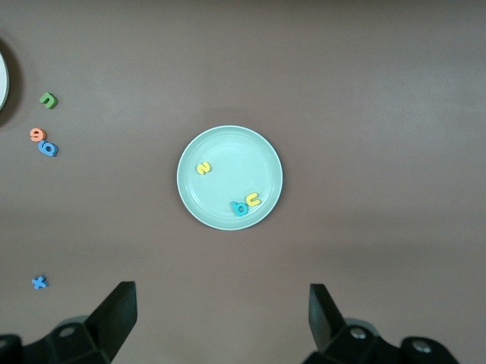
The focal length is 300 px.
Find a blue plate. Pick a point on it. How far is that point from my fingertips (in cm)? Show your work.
Where the fingertips would meet: pixel (225, 290), depth ~ 16.4 cm
Blue plate: pixel (244, 161), depth ~ 56.8 cm
Forward = object depth - fingertip depth = 56.8 - 16.4 = 40.4 cm
Right of the fingertips ~ 0.9 cm
Down from the fingertips ~ -10.2 cm
Straight-line distance = sqrt(forward**2 + right**2 + down**2) = sqrt(40.4**2 + 0.9**2 + (-10.2)**2) = 41.7 cm
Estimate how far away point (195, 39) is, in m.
0.55
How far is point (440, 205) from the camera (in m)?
0.58
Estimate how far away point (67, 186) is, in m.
0.59
